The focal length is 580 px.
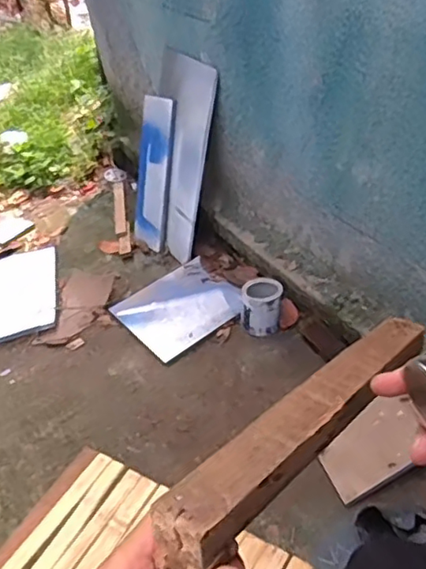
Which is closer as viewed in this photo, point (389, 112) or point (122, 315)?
point (389, 112)

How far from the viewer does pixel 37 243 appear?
7.123 ft

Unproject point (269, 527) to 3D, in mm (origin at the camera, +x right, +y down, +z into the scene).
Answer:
(122, 519, 1249)

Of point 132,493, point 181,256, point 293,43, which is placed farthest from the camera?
point 181,256

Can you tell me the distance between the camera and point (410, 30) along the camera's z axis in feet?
3.159

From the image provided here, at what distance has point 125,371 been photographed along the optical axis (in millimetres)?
1629

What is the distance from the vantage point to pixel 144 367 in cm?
163.3

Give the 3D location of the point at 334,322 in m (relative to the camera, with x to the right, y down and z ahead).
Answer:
(0.327, 0.103, 1.547)

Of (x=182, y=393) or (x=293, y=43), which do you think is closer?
(x=293, y=43)

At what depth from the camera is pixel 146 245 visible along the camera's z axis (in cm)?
206.3

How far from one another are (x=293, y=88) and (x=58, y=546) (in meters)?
1.057

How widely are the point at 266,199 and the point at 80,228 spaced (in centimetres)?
81.6

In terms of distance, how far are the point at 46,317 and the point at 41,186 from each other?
0.916m

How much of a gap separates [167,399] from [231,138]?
789 millimetres

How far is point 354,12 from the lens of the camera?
3.462ft

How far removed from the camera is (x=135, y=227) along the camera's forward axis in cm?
210.1

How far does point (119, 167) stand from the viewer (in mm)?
2612

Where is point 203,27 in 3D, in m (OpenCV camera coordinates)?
(-0.025, -0.700, 1.552)

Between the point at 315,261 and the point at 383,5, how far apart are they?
77.7 centimetres

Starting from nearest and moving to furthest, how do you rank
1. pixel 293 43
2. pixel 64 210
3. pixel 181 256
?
1. pixel 293 43
2. pixel 181 256
3. pixel 64 210

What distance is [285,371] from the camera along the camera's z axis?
5.024ft

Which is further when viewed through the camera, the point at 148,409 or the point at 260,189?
the point at 260,189

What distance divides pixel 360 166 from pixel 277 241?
1.660 feet
